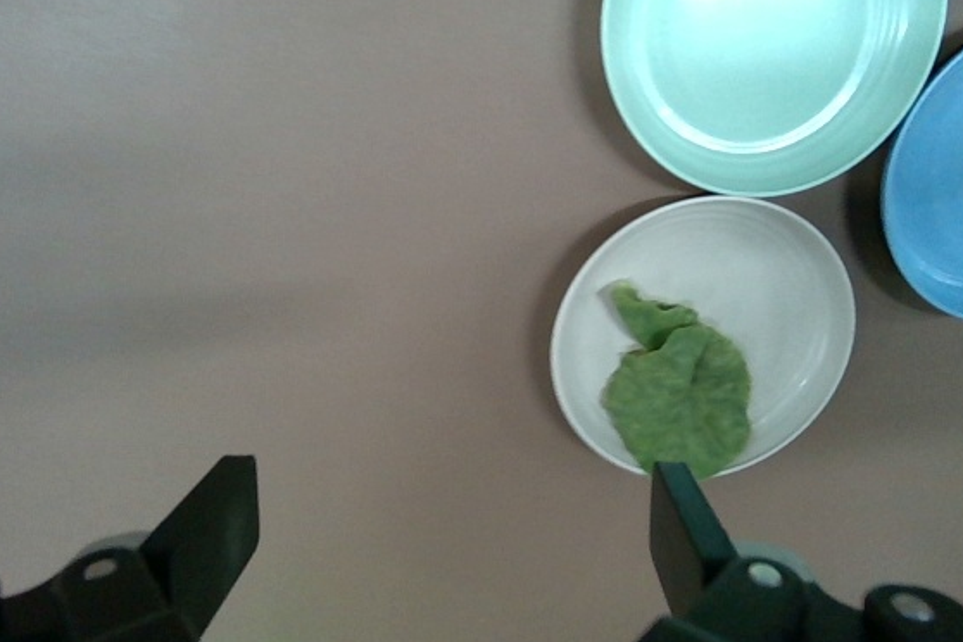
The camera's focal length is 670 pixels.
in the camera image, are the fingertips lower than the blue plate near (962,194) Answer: Yes.
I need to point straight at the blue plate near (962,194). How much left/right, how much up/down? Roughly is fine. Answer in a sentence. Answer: Move the gripper 31 cm to the right and 7 cm up.
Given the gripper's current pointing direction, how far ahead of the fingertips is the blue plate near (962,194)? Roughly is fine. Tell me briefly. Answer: 27 cm or so.
